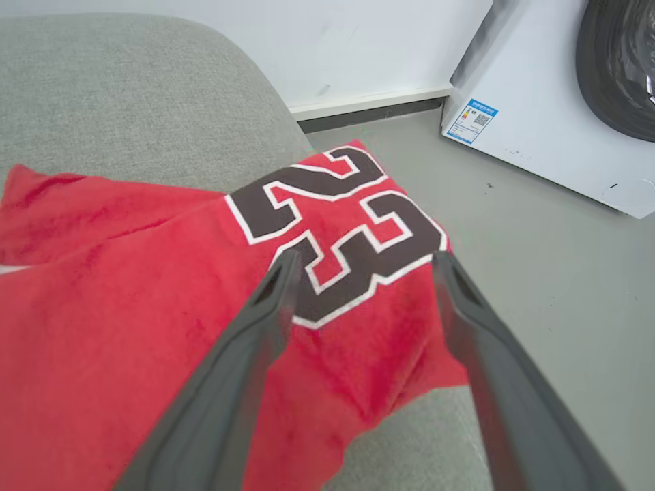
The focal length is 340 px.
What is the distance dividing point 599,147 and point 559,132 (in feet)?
0.37

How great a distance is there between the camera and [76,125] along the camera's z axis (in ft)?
0.68

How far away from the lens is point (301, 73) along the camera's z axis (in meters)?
0.59

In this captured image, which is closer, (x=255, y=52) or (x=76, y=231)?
(x=76, y=231)

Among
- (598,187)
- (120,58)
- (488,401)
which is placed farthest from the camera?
(598,187)

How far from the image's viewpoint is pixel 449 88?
2.645 ft

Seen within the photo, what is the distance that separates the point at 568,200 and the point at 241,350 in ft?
3.54

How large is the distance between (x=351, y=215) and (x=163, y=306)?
0.09 meters

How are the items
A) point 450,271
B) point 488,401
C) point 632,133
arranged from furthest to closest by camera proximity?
point 632,133
point 450,271
point 488,401

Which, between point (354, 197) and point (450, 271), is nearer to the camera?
point (450, 271)

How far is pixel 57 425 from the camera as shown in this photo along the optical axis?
0.12 m

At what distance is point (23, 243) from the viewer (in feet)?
0.49

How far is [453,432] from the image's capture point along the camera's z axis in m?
0.17

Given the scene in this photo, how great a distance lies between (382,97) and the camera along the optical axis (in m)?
0.72

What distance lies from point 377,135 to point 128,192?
71.7cm

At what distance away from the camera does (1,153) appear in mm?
185

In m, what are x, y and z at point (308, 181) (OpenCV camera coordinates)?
(-0.009, -0.034, 0.174)

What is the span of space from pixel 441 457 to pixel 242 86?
29.4cm

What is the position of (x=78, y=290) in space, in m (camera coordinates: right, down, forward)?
(-0.097, 0.018, 0.139)

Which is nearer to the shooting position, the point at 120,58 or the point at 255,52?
the point at 120,58

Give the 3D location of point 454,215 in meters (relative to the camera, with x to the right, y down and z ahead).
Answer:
(0.298, -0.071, 0.763)

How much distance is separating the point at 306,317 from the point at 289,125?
0.19m

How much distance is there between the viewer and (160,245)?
15.5 centimetres
